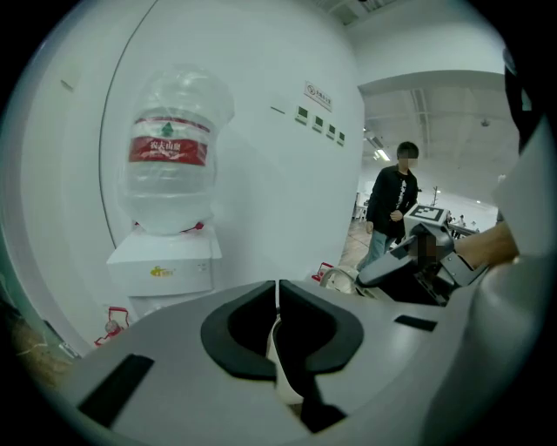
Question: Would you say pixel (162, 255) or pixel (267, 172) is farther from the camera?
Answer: pixel (267, 172)

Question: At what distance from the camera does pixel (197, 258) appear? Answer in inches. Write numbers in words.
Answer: ten inches

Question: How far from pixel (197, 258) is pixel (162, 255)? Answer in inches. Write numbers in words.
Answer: three inches

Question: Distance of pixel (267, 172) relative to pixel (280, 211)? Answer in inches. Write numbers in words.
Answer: eight inches

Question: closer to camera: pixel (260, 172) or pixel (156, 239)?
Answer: pixel (156, 239)

